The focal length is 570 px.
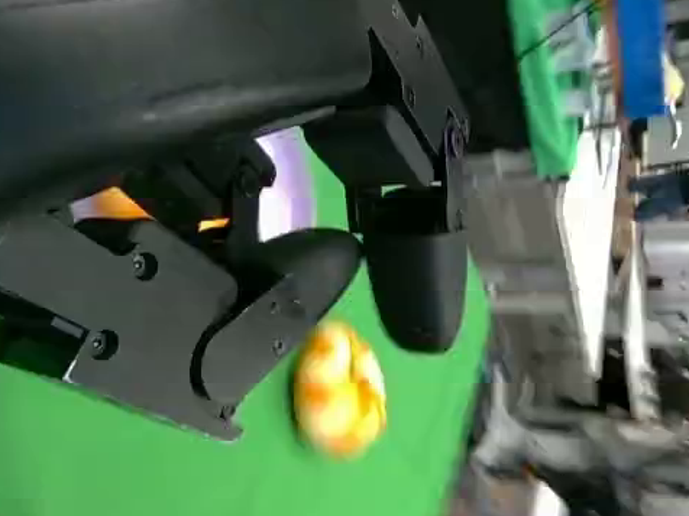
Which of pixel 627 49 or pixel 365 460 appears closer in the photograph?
pixel 365 460

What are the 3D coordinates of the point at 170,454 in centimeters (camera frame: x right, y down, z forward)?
(-10.8, 12.3, 36.4)

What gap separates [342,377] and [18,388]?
243 millimetres

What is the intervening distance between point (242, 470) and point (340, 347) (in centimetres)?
12.3

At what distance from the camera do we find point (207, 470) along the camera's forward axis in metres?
0.390

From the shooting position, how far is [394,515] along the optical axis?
23.88 inches

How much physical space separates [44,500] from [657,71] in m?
1.075

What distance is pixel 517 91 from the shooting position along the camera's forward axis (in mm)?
987

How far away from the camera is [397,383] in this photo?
2.059 feet

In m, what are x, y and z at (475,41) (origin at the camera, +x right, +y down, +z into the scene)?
(0.222, -0.371, 0.948)

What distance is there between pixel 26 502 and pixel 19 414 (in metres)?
0.044

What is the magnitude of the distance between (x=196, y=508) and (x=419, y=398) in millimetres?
347

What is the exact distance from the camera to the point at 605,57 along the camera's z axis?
3.302 ft

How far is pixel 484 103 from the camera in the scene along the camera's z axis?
3.362 ft

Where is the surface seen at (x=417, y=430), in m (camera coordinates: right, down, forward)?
(0.086, 0.202, 0.665)

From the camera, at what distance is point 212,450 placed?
15.51 inches

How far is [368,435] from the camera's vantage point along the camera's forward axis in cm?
48.6

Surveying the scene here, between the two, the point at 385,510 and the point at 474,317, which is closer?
the point at 385,510

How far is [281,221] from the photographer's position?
451 millimetres

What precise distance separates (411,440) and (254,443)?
27.5 centimetres
